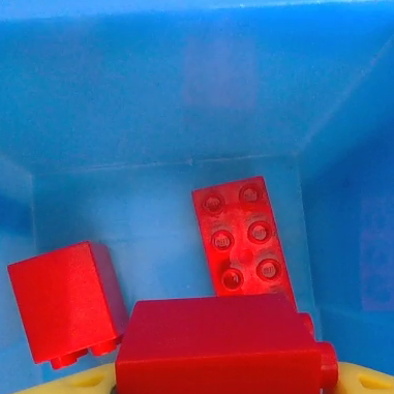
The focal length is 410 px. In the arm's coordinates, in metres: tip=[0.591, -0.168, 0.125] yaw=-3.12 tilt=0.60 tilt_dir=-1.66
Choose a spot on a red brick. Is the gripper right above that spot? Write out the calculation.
Red brick: at (217, 382)
Spot straight below the gripper: (229, 384)
Gap right in the picture ≈ -0.004 m
Gap up in the picture ≈ 0.005 m
Picture right, in the arm's axes = (cos(yaw), sin(yaw)) = (cos(-3.12), sin(-3.12)) = (-1.000, -0.022)
Picture up, in the arm's axes = (-sin(yaw), cos(yaw)) = (0.022, -1.000)
Move = gap right × picture right + gap up × picture up = -0.004 × (-1.000, -0.022) + 0.005 × (0.022, -1.000) = (0.004, -0.005) m
New position = tip + move = (0.591, -0.168) + (0.004, -0.005) = (0.595, -0.173) m
Length of the move = √(0.004² + (-0.005)²) = 0.006 m
Lined up (within 0.02 m)? 0.006 < 0.02, so yes
